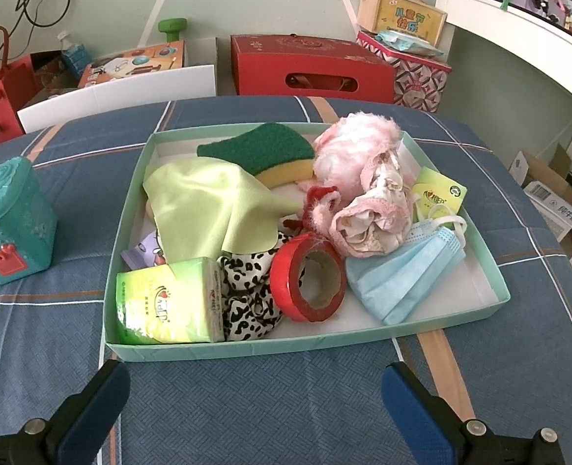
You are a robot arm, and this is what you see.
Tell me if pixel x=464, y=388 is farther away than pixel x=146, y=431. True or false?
True.

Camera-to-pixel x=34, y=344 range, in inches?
6

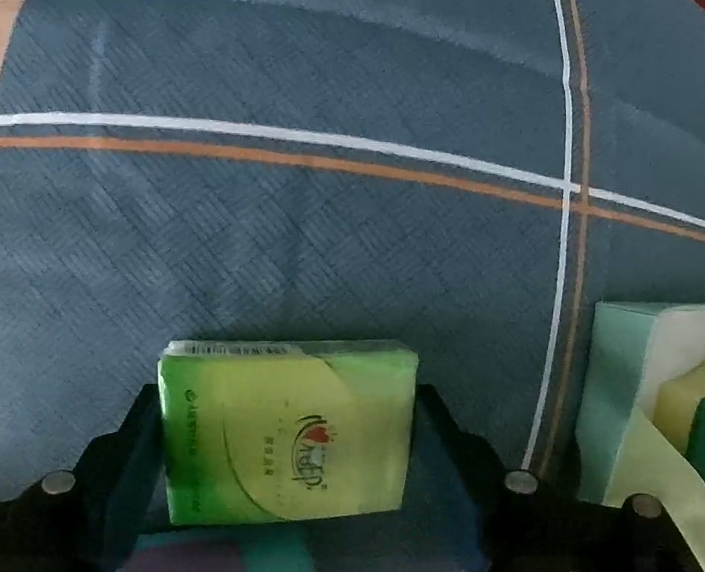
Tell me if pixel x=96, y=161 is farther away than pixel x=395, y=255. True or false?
False.

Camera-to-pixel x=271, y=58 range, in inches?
5

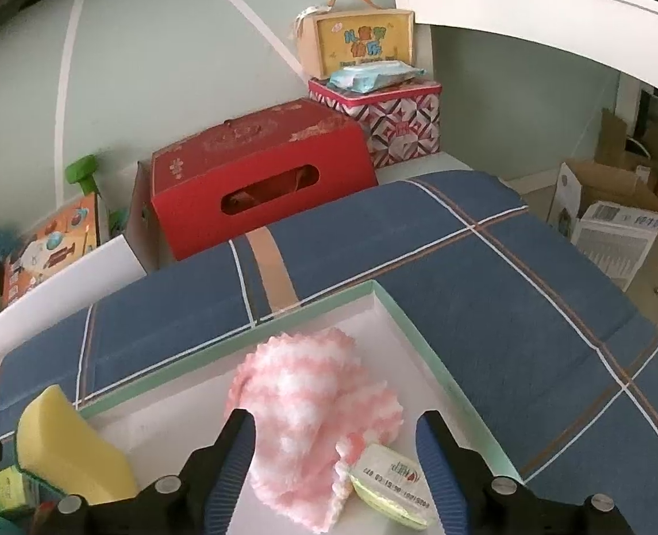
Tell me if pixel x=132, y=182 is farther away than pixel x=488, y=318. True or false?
True.

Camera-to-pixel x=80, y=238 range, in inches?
18

